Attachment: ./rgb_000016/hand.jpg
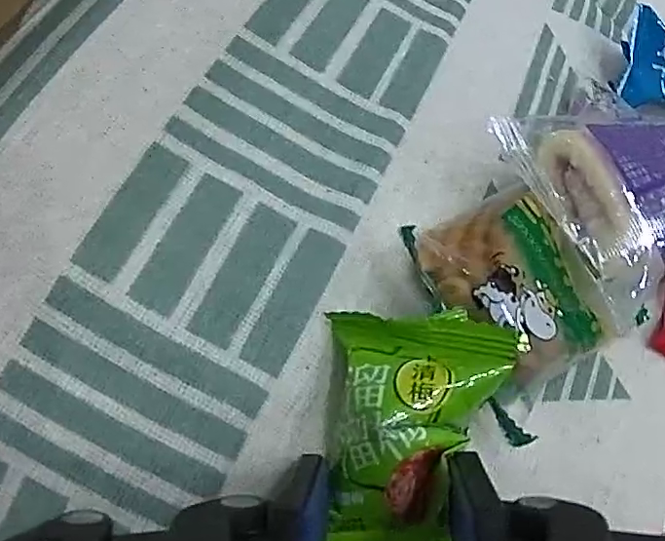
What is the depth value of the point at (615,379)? 20.6 centimetres.
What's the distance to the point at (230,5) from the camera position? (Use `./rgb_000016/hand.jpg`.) 19.1 centimetres.
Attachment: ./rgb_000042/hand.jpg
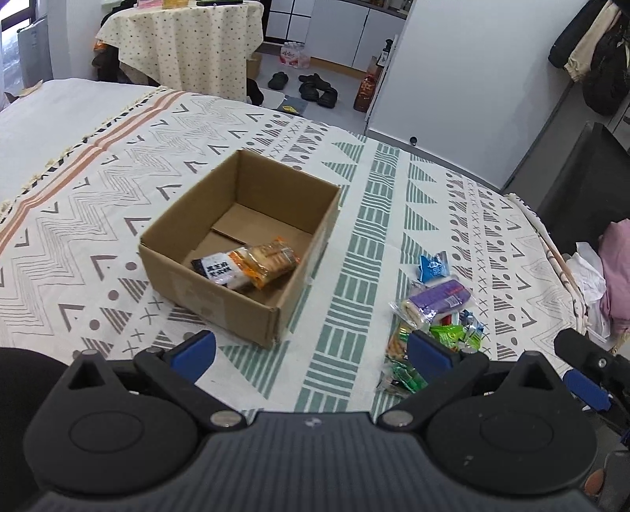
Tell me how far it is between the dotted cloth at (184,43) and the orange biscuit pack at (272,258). 80.5 centimetres.
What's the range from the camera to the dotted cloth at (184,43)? 63.7 centimetres.
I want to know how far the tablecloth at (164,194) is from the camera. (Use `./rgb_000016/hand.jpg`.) 16.6 centimetres.
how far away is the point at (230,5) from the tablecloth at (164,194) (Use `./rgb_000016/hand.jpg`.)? 6.2 centimetres.
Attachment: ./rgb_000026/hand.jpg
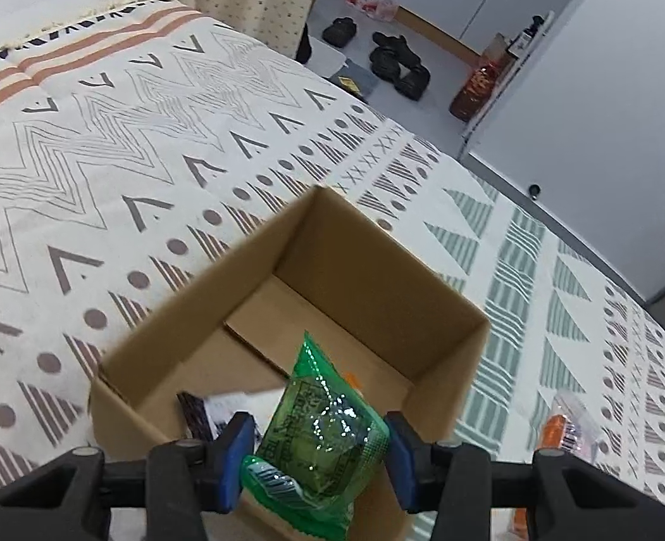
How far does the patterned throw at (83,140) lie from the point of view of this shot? 38.8 centimetres.
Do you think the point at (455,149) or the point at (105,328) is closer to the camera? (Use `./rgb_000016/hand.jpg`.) The point at (105,328).
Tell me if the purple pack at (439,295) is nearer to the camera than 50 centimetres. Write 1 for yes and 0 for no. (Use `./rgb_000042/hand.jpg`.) 1
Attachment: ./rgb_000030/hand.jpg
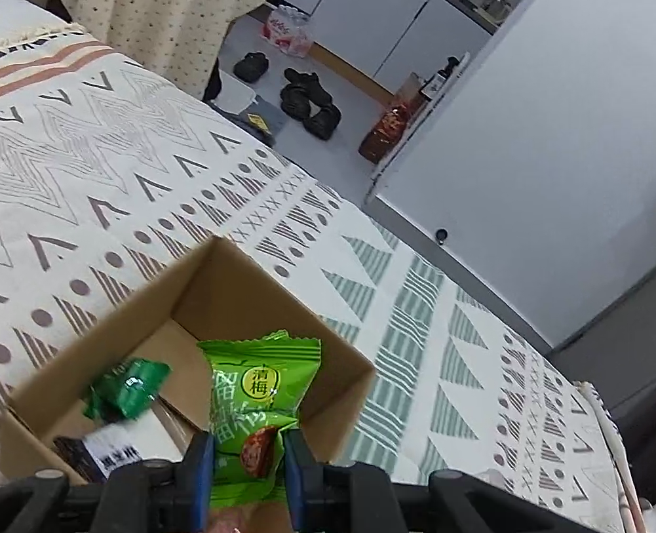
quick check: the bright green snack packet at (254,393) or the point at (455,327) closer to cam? The bright green snack packet at (254,393).
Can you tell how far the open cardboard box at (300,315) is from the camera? 33.9 centimetres.
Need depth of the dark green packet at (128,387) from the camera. 27.3 centimetres.
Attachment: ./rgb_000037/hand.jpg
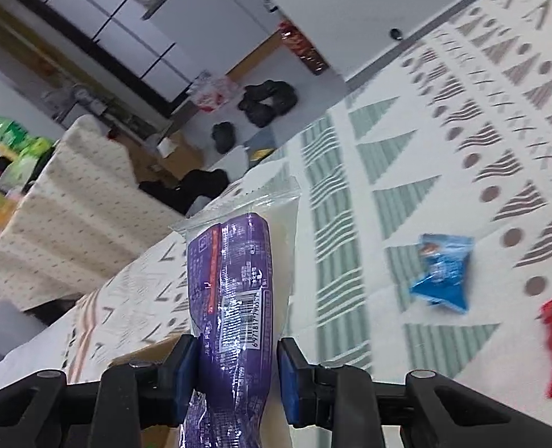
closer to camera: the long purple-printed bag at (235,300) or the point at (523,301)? The long purple-printed bag at (235,300).
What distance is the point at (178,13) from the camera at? 239.1 centimetres.
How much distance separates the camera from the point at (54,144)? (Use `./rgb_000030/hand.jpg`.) 45.3 centimetres.
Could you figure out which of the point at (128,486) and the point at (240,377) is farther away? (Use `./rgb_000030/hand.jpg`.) The point at (240,377).
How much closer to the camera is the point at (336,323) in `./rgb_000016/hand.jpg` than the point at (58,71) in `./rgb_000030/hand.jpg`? 38.4 centimetres.
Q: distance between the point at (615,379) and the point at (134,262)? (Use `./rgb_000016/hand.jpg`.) 14.2 centimetres.
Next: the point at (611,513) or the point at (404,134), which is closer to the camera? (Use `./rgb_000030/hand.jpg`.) The point at (611,513).
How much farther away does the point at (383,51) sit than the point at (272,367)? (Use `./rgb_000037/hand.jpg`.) 131.3 centimetres.
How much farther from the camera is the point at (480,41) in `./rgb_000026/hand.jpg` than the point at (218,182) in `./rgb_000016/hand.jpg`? 214.5 centimetres.
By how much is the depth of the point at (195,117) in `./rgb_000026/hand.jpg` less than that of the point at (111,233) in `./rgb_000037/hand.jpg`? 48.4 centimetres.
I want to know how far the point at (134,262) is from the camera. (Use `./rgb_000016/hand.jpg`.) 15.8 centimetres.
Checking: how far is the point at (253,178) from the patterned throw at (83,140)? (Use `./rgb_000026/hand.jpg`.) 17.1 centimetres.
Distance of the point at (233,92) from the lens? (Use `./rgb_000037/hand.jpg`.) 251.4 centimetres.
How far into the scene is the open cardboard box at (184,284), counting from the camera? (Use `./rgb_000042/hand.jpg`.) 25.1 centimetres.
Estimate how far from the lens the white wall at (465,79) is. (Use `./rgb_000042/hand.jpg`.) 112.4 centimetres.
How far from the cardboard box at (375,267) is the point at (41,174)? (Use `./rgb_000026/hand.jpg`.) 28.8 centimetres.
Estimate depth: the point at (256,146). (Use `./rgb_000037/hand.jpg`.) 185.7 centimetres.
